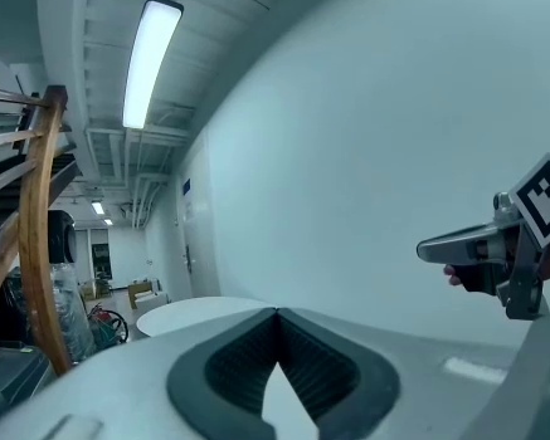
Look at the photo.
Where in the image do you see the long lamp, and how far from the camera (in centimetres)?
(150, 62), 78.3 cm

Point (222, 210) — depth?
126.5 cm

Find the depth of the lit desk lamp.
There isn't a lit desk lamp in this view.

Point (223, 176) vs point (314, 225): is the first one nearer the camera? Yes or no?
no

